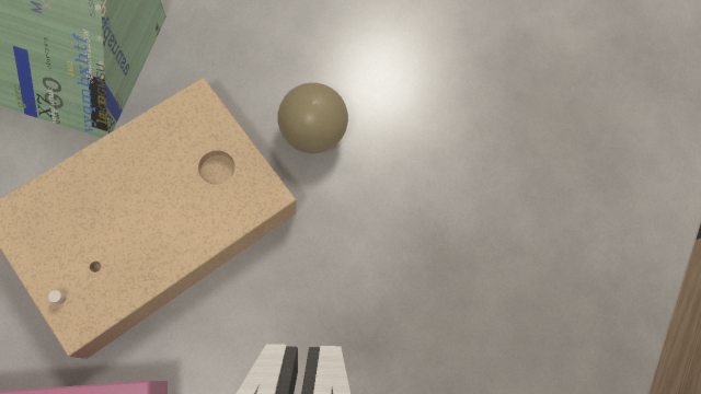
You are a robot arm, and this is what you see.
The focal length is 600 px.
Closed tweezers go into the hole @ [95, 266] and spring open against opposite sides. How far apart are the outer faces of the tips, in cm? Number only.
0.6
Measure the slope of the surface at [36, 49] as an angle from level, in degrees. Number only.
59
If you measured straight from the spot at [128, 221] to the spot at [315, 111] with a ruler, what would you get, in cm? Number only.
11.2
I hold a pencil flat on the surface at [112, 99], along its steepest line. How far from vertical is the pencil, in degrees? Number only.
0
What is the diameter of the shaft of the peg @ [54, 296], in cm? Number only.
0.6
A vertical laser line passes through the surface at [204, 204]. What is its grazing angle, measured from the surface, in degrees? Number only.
90
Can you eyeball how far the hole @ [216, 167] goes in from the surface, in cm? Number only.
0.7
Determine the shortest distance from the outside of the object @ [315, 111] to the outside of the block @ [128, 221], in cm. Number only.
1.7
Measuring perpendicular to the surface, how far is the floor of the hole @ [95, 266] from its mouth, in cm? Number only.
0.6
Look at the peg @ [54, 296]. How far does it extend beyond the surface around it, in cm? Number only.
0.7
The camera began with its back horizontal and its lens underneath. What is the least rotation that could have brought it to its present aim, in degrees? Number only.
18
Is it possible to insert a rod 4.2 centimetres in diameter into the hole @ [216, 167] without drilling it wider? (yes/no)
No.
